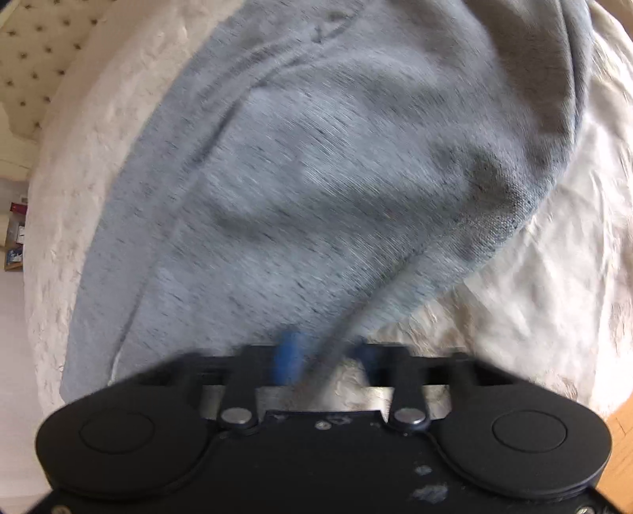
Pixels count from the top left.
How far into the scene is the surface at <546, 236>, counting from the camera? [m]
I'd estimate 0.112 m.
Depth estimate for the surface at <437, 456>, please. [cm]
Depth: 4.5 cm.
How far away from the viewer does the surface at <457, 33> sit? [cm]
Looks like 12.2 cm.
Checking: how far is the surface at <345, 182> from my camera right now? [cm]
Roughly 16.0 cm.
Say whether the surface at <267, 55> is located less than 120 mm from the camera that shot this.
No
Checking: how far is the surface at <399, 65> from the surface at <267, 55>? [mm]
Around 118 mm.
